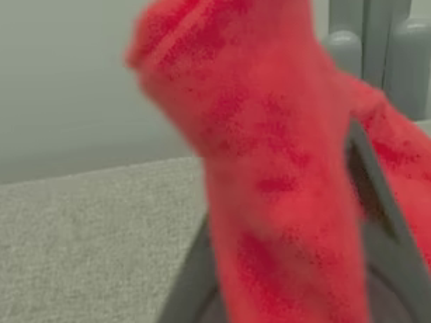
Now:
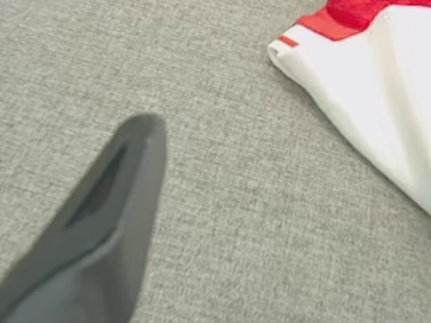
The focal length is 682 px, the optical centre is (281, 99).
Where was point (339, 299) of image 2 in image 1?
out of view
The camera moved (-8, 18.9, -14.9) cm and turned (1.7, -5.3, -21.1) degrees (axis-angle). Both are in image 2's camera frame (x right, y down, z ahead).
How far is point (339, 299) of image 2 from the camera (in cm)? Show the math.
In image 1: out of view, so can't triangulate
Estimated depth: about 18.6 cm
